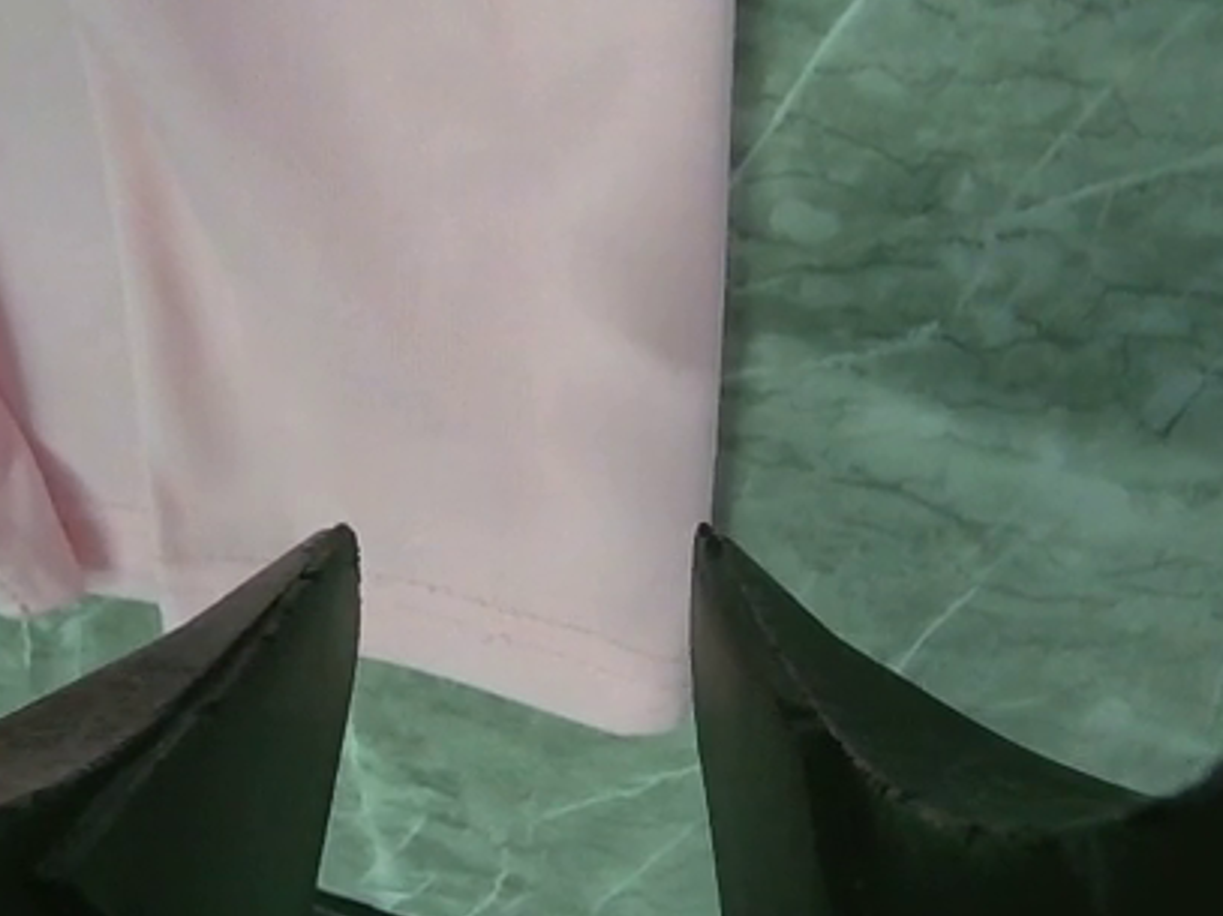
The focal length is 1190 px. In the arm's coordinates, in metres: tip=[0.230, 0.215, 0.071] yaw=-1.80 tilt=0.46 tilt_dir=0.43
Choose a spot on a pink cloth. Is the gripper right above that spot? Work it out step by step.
Pink cloth: pixel (154, 136)
Where the gripper would land: (636, 358)
Offset right in the image ≈ -0.086 m
Offset up in the image ≈ 0.031 m
Image right, in the arm's axes = (cos(yaw), sin(yaw)) = (cos(-1.80), sin(-1.80)) = (-0.227, -0.974)
Image up, in the arm's axes = (-sin(yaw), cos(yaw)) = (0.974, -0.227)
Move = offset right × image right + offset up × image up = -0.086 × (-0.227, -0.974) + 0.031 × (0.974, -0.227) = (0.050, 0.077) m
New position = tip + move = (0.230, 0.215) + (0.050, 0.077) = (0.280, 0.292) m
Length of the move = √(0.050² + 0.077²) = 0.092 m
Lined up (within 0.02 m)? 0.092 ≥ 0.02, so no
